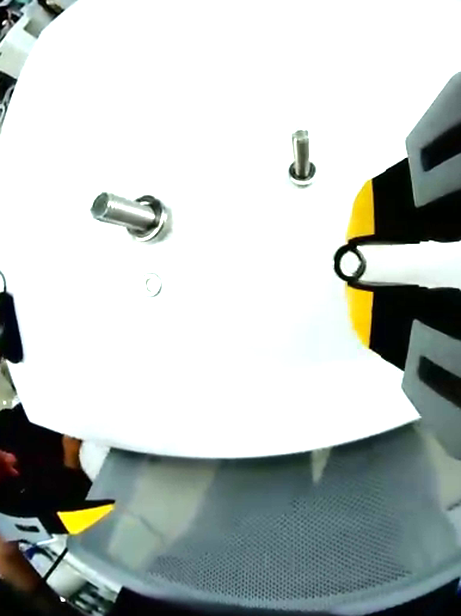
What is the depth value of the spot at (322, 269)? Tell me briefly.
Roughly 0.163 meters from the viewpoint.
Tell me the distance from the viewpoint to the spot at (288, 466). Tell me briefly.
It's roughly 0.198 meters from the lens.
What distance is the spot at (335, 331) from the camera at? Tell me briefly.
Approximately 0.168 meters.
